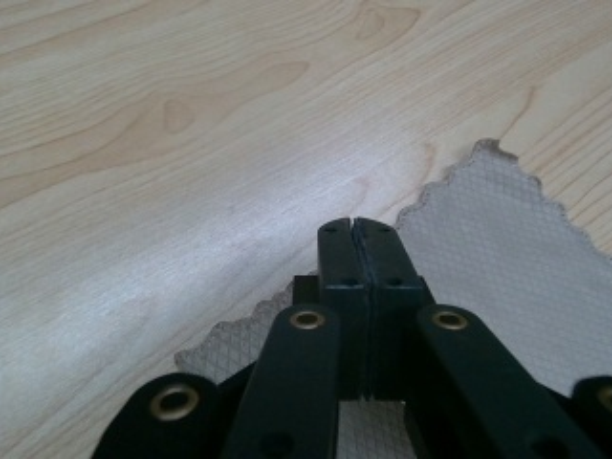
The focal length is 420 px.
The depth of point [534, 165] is 17 centimetres.
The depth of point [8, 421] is 11 centimetres.
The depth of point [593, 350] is 13 centimetres.
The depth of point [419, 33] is 19 centimetres.
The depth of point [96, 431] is 11 centimetres.
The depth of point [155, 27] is 17 centimetres.
